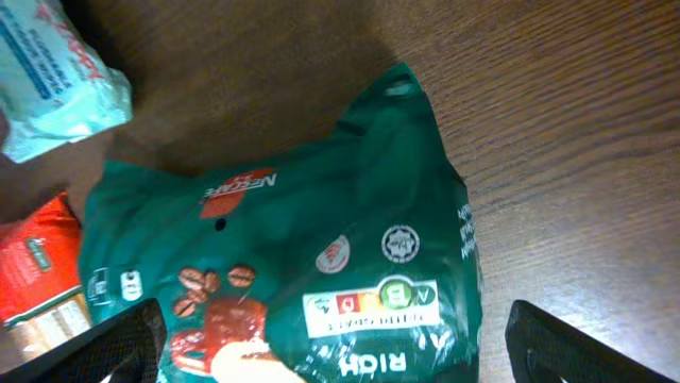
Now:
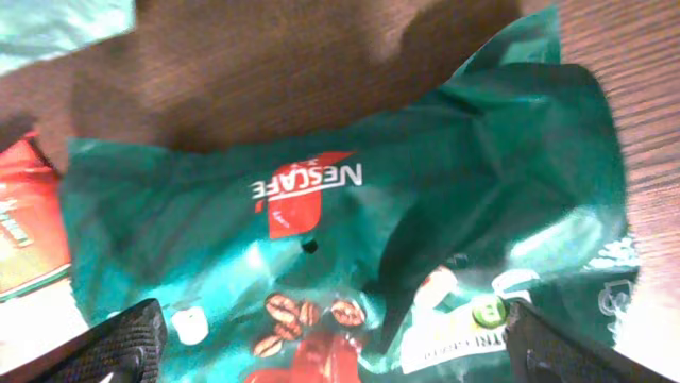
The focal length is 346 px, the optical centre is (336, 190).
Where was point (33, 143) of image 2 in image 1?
[64, 200]
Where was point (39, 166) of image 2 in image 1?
[66, 216]
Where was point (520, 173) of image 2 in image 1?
[342, 187]
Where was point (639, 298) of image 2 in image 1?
hidden
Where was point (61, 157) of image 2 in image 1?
[82, 211]
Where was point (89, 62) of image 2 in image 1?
[105, 143]
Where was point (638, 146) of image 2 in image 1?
[482, 174]
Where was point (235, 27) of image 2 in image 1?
[193, 113]
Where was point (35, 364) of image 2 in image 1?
on the gripper
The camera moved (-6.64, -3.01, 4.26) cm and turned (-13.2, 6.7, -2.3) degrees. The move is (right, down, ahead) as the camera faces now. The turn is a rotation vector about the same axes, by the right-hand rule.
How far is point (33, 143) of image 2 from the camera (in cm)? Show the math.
In image 1: (64, 200)
Lens distortion: small
Corrected for the turn = (64, 200) rotated by (13.2, -6.7, 2.3) degrees = (-15, 102)
Shift in x = -15 - 33 = -48 px
Pixels from centre = -15 - 336 = -351 px
Depth = (focal length * move right - pixels from centre * move ahead) / shift = (346 * (-6.64) - (-351) * 4.26) / (-48) = (-2297.44 - (-1495.26)) / (-48) = -802.18 / (-48) = 16.7 cm
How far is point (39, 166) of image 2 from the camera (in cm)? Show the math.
In image 1: (66, 216)
Lens distortion: small
Corrected for the turn = (66, 216) rotated by (13.2, -6.7, 2.3) degrees = (-10, 121)
Shift in x = -10 - 39 = -49 px
Pixels from centre = -10 - 336 = -346 px
Depth = (focal length * move right - pixels from centre * move ahead) / shift = (346 * (-6.64) - (-346) * 4.26) / (-49) = (-2297.44 - (-1473.96)) / (-49) = -823.48 / (-49) = 16.8 cm
